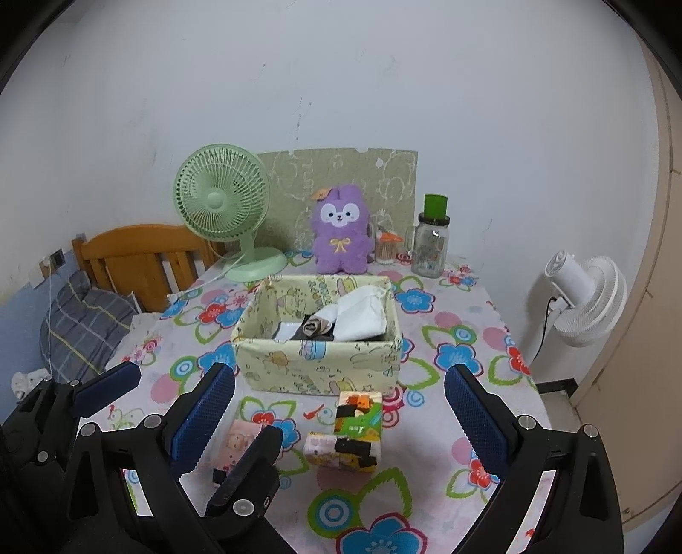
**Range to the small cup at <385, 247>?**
Estimated at 63.2cm.

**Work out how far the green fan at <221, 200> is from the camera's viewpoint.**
It's 45.7cm away.

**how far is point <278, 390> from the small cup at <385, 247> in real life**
It comes to 43.6cm.

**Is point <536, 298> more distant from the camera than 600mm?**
Yep.

